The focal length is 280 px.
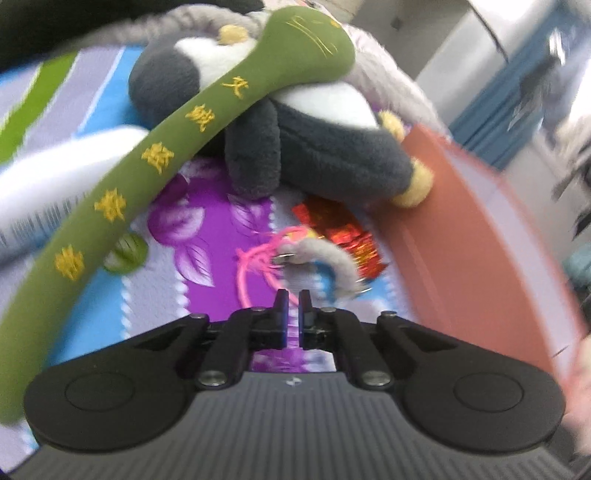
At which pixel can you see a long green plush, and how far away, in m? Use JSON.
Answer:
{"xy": [166, 147], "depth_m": 0.137}

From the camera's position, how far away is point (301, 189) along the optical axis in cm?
27.9

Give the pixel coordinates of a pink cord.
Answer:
(255, 254)

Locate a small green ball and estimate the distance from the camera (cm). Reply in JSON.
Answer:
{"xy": [125, 253], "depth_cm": 16.4}

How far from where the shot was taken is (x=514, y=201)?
40.4 cm

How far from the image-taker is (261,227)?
23.7 centimetres

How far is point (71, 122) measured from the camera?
19.5 centimetres

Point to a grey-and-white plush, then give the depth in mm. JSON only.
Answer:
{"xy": [314, 147], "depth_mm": 218}

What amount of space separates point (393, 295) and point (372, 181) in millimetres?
121

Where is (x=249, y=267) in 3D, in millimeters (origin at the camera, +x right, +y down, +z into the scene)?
(-35, 27, 209)

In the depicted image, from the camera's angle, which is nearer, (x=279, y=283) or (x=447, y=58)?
(x=279, y=283)

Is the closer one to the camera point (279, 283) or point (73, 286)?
point (73, 286)

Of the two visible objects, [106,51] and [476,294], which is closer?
[476,294]

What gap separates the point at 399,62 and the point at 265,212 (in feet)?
6.720

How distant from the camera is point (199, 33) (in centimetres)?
21.7

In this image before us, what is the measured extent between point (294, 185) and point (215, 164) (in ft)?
0.253

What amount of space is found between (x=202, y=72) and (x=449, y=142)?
1.020 feet

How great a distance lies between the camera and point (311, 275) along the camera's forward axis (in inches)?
9.47

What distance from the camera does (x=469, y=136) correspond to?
6.549ft

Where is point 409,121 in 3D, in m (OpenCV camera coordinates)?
(0.283, -0.274, 0.608)

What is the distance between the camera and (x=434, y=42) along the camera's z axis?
4.553 ft

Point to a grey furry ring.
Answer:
(332, 262)

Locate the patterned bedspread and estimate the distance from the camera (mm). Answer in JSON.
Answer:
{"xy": [207, 258], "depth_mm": 195}
